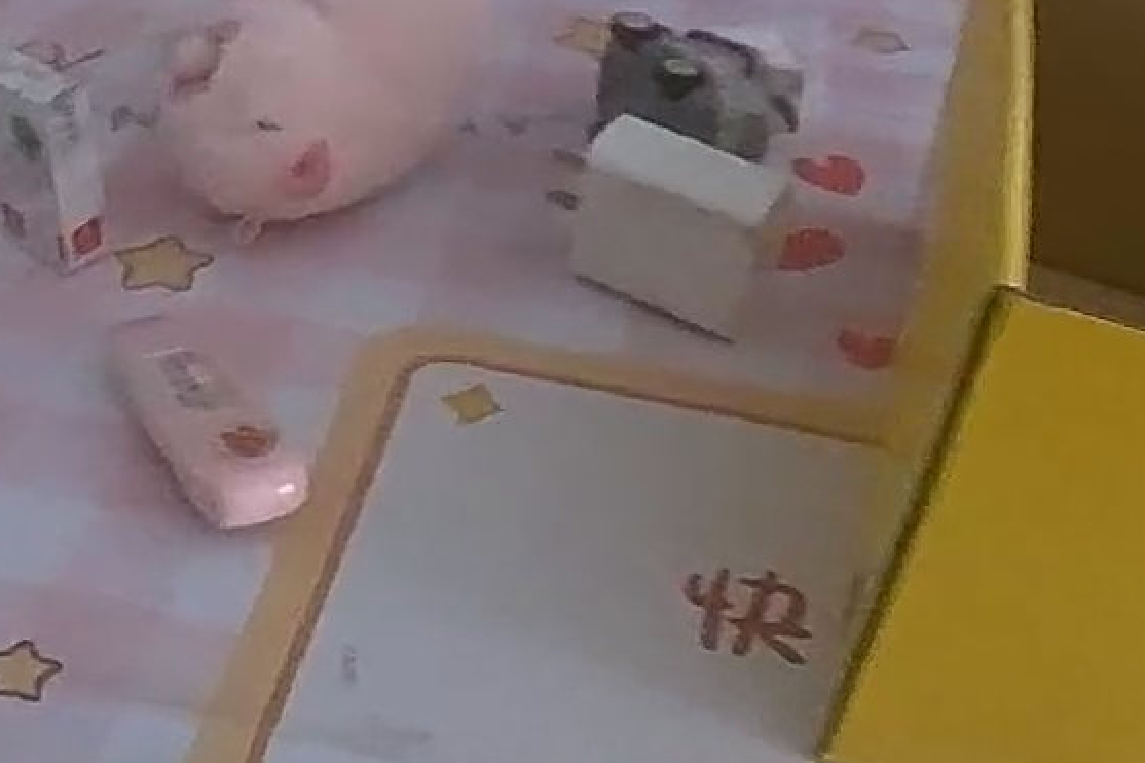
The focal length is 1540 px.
> Looking at this photo, is the pink case @ (212, 434) or the pink plush pig @ (338, 73) farther from where the picture was taken?
pink plush pig
> How wide is the small white box @ (681, 221), for grasping purposes? Answer in cm. Number only.
5.1
